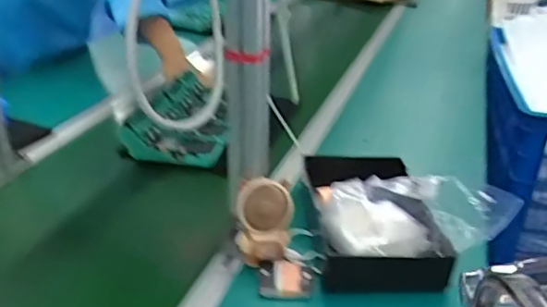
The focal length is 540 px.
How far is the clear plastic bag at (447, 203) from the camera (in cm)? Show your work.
Opposite edges: (319, 208), (520, 208)
Real span ≈ 26.7 cm
Span in the image = 520 - 319 = 201 px
Distance = focal length × real span / span in the image = 540 × 26.7 / 201 = 71.7 cm
